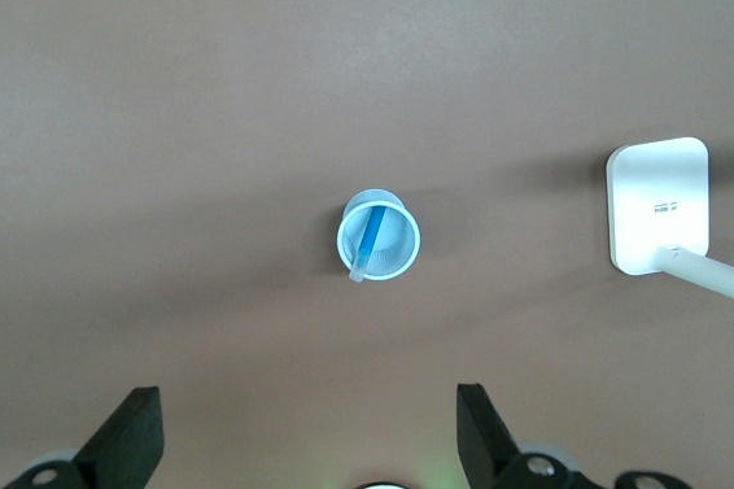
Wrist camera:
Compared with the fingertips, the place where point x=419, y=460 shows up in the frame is lower.
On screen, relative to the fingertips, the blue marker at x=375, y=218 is higher.
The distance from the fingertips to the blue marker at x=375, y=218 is 0.430 meters.
